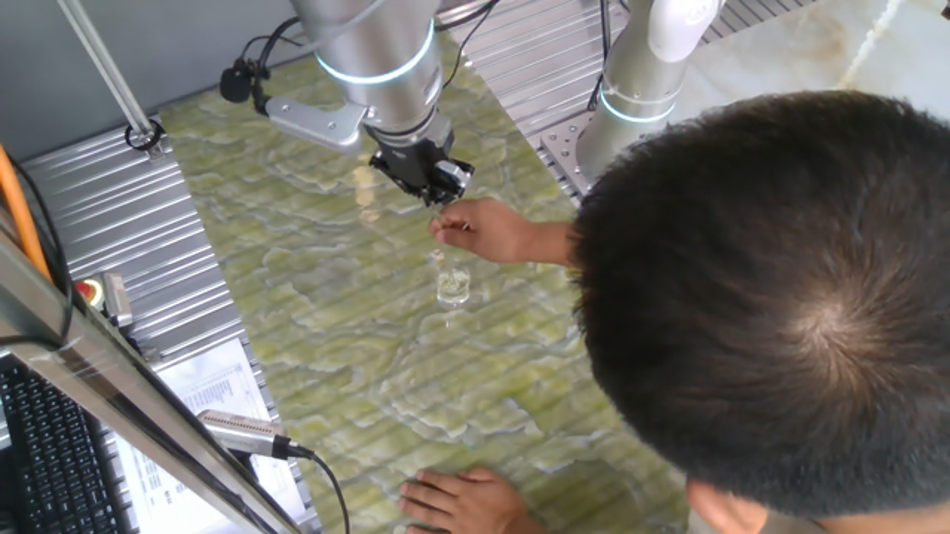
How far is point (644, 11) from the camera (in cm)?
93.8
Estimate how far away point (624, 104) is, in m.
1.096
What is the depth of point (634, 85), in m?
1.055
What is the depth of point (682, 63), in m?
1.026
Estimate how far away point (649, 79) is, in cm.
103.7
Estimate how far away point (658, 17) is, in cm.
92.3
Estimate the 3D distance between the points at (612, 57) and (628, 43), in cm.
5.3
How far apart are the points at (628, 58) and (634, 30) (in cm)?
4.8
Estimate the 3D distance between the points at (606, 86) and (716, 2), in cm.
22.1
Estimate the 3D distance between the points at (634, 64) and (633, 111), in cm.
9.3
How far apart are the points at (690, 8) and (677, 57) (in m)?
0.095
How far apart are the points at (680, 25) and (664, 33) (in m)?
0.023
